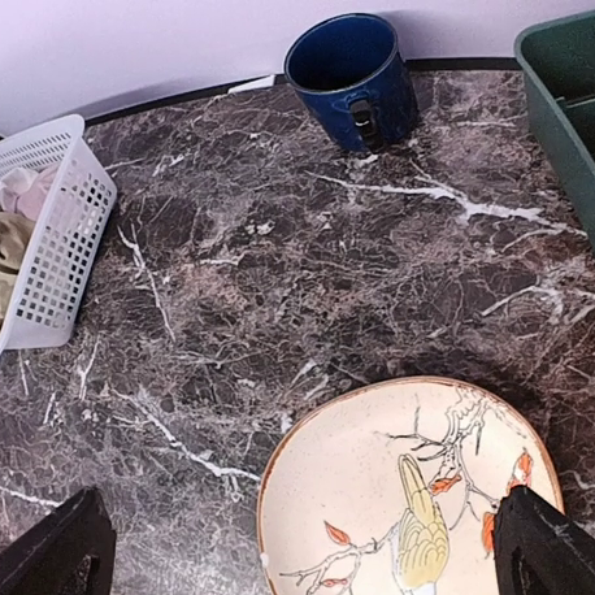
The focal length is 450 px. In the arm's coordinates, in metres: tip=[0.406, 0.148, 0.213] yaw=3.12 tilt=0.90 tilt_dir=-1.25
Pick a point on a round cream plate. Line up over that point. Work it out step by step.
Round cream plate: pixel (383, 487)
Spot straight below the gripper: (421, 498)
Error right in the picture ≈ -0.024 m
Error up in the picture ≈ 0.008 m
Picture right, in the arm's axes = (cos(yaw), sin(yaw)) = (cos(3.12), sin(3.12)) = (-1.000, 0.022)
Picture up, in the arm's axes = (-sin(yaw), cos(yaw)) = (-0.022, -1.000)
Move = error right · picture right + error up · picture up = -0.024 · (-1.000, 0.022) + 0.008 · (-0.022, -1.000) = (0.024, -0.009) m
New position = tip + move = (0.406, 0.148) + (0.024, -0.009) = (0.430, 0.139) m
Length of the move = √(0.024² + (-0.009)²) = 0.026 m
Lined up already (within 0.02 m)? 0.026 ≥ 0.02, so no
